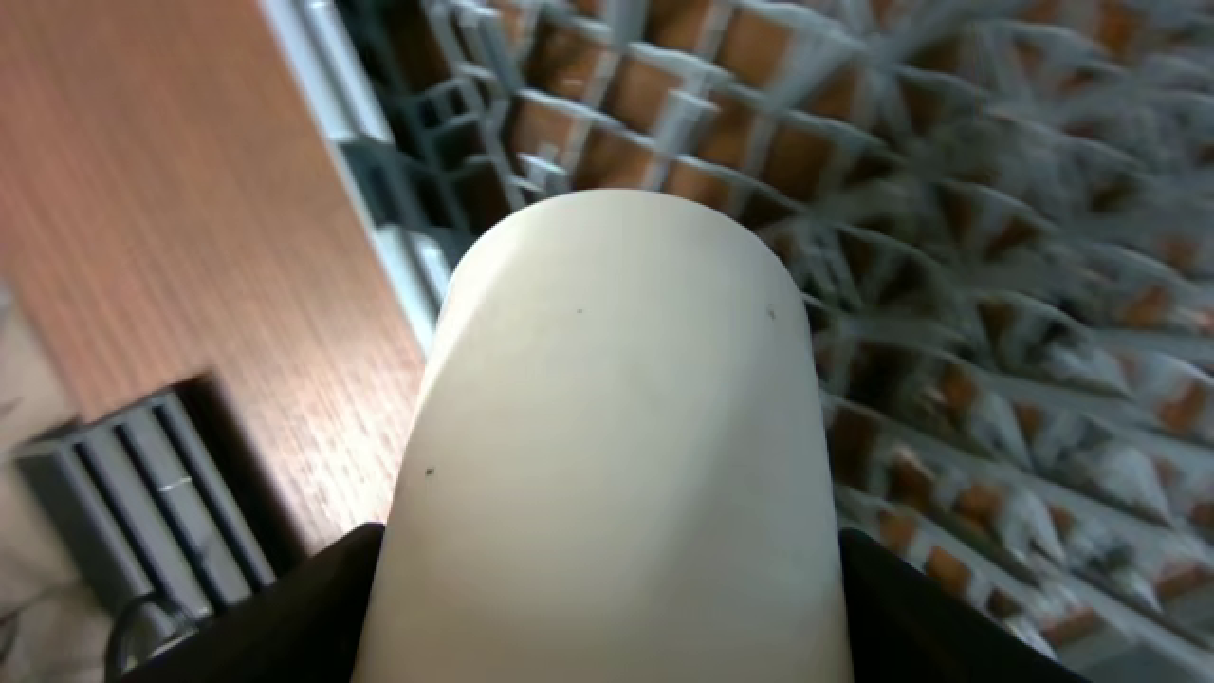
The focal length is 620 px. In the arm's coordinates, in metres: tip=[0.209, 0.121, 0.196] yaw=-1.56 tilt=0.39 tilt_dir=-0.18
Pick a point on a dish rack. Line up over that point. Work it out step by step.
Dish rack: pixel (955, 145)
Going straight down, the gripper lands at: (605, 560)
Gap right in the image ≈ 0.173 m
Gap up in the image ≈ 0.111 m
Image right, in the arm's axes = (cos(yaw), sin(yaw)) = (cos(-1.56), sin(-1.56)) = (0.011, -1.000)
Image up, in the arm's axes = (-sin(yaw), cos(yaw)) = (1.000, 0.011)
Move = gap right * image right + gap up * image up = 0.173 * (0.011, -1.000) + 0.111 * (1.000, 0.011) = (0.113, -0.172) m
New position = tip + move = (0.209, 0.121) + (0.113, -0.172) = (0.322, -0.051) m
Length of the move = sqrt(0.113^2 + (-0.172)^2) = 0.206 m
Lined up before moving (within 0.02 m)? 0.206 >= 0.02, so no
